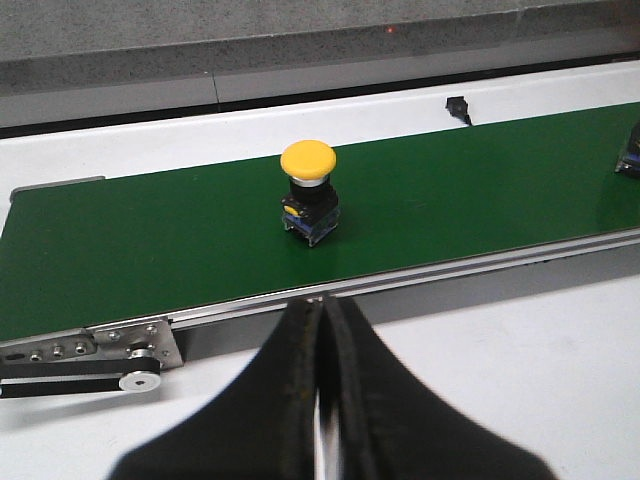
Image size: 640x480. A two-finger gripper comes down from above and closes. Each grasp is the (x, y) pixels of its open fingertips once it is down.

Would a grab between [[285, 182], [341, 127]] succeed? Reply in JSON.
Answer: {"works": false, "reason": "finger_hits_object"}

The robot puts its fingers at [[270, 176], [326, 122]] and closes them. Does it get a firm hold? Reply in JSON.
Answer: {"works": false, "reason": "slips"}

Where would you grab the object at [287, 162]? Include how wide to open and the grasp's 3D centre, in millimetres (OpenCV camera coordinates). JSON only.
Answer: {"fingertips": [[279, 223], [343, 157]], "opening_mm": 78, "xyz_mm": [-5, -20, 341]}

